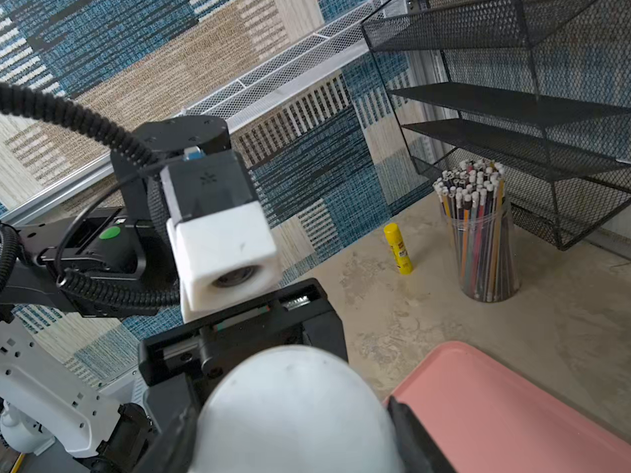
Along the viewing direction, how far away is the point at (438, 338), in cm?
51.4
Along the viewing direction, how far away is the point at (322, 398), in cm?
8.4
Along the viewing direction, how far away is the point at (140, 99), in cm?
58.9
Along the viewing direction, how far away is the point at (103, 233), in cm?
24.7
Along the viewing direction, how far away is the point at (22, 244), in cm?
25.2
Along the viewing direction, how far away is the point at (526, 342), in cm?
46.0
